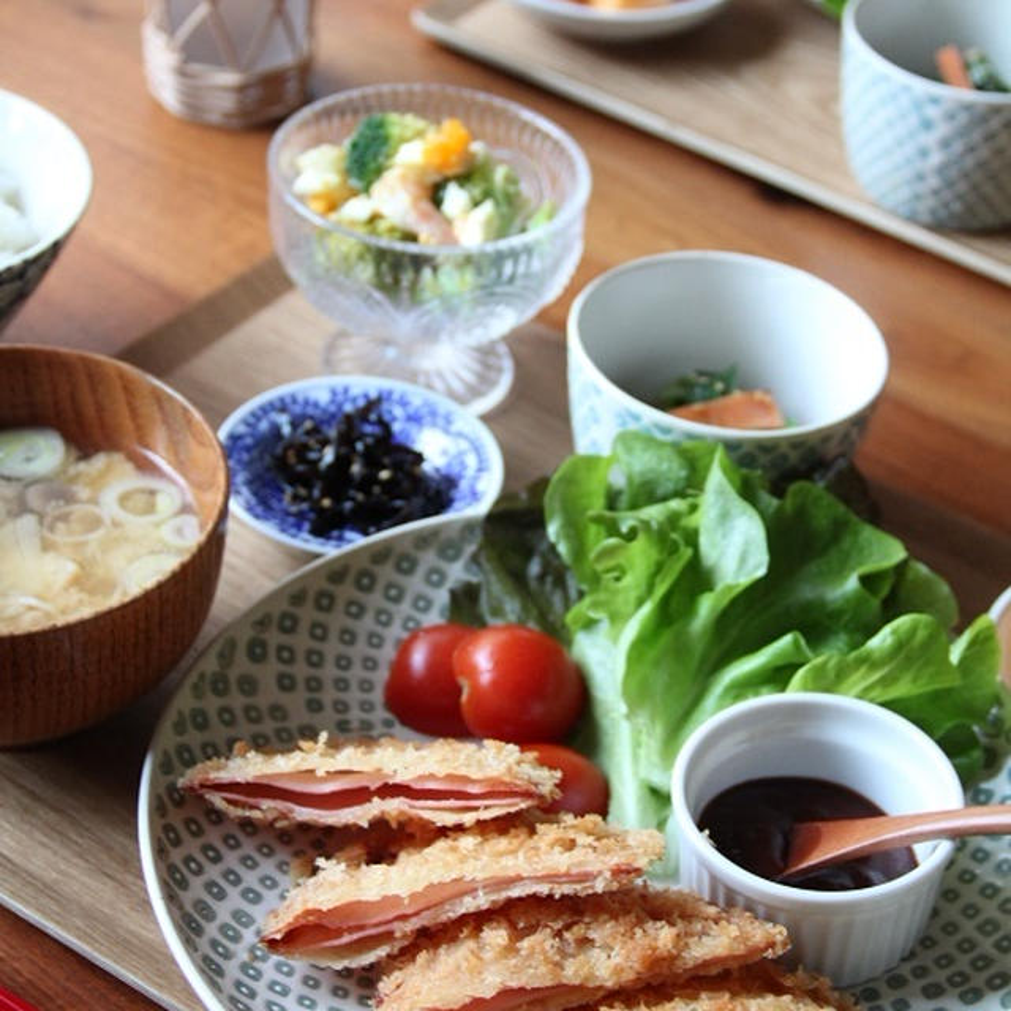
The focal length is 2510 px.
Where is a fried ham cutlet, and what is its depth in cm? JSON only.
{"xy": [571, 953], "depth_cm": 58.4}
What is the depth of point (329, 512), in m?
0.743
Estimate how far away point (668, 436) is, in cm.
71.0
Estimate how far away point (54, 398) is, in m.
0.690
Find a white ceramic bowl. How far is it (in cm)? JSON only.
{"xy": [716, 337], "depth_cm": 78.0}
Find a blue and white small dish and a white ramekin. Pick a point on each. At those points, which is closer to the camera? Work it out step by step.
Blue and white small dish: pixel (326, 405), depth ~ 77.8 cm
White ramekin: pixel (836, 759), depth ~ 64.6 cm
Depths: 64.6 < 77.8
Closer: white ramekin
